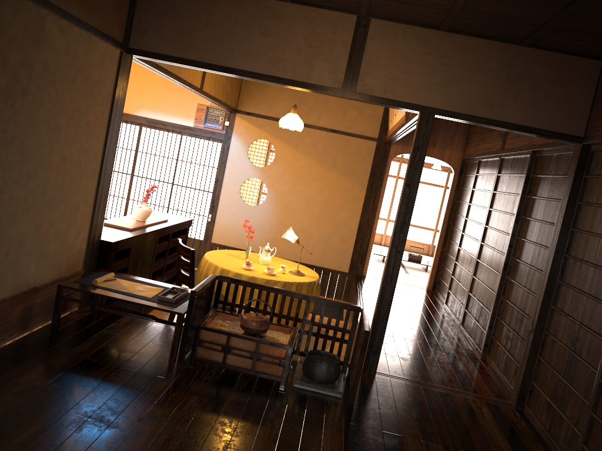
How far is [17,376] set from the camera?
9.36 feet

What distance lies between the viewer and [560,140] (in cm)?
373

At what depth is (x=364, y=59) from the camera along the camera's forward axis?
381 centimetres

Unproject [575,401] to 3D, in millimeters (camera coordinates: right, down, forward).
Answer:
(1681, 1169, 3188)

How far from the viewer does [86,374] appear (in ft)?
9.95

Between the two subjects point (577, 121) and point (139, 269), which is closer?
point (577, 121)

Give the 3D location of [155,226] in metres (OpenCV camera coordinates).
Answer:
(-1.47, 0.17, 5.27)

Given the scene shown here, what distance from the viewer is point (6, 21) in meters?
2.63

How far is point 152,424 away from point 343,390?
1.31 m

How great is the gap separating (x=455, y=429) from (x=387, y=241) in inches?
344

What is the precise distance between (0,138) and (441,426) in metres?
3.11

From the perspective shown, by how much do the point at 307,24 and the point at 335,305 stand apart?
2.09 metres

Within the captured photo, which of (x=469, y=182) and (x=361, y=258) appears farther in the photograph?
(x=361, y=258)

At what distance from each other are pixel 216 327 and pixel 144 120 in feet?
17.6

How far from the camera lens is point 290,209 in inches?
309

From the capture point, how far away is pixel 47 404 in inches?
104

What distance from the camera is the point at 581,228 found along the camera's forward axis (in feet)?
11.8

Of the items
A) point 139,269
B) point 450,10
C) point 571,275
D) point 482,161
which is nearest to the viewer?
point 450,10

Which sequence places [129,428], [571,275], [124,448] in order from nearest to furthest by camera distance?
[124,448], [129,428], [571,275]

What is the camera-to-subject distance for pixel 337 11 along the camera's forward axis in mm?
3794

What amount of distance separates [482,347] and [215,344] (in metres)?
2.79

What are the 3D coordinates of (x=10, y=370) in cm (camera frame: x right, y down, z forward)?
(-162, 89, 290)

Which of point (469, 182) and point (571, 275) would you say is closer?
point (571, 275)
